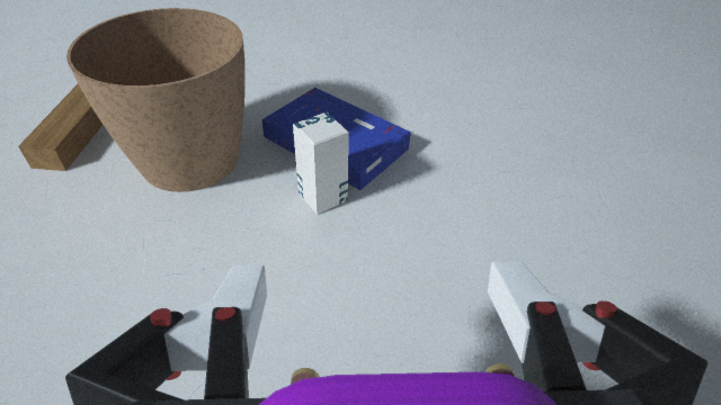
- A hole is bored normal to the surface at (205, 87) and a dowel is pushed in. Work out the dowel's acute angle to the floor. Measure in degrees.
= 3
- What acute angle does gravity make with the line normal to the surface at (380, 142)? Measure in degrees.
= 0
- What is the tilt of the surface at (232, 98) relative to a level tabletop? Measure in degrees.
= 82
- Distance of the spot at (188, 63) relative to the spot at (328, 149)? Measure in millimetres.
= 123
